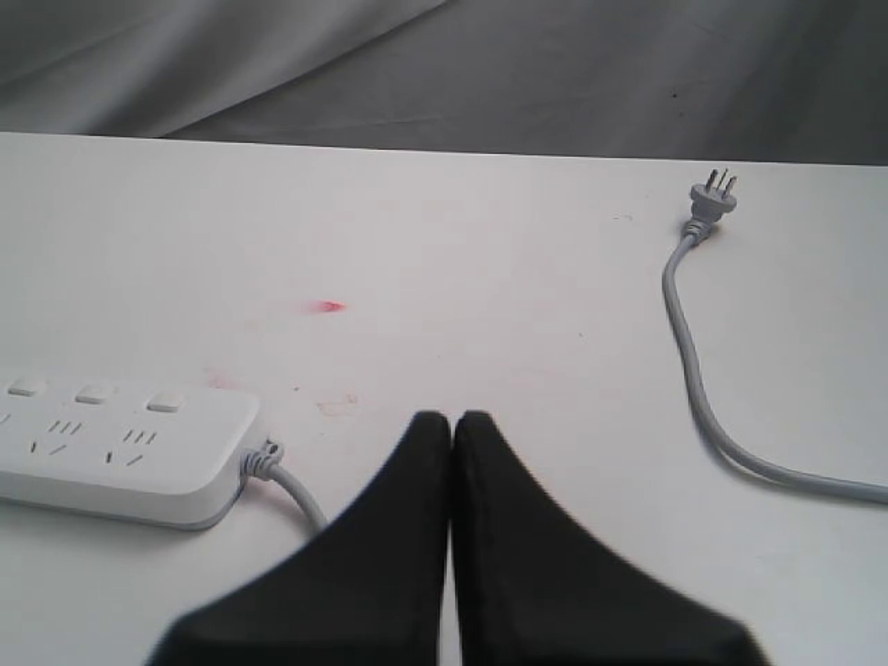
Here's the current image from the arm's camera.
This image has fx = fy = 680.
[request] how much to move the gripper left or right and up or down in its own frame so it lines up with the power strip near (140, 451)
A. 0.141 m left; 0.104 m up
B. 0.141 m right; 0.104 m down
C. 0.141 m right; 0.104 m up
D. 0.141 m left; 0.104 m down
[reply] D. 0.141 m left; 0.104 m down
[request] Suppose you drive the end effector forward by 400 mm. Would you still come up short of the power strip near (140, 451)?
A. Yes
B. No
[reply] B. No
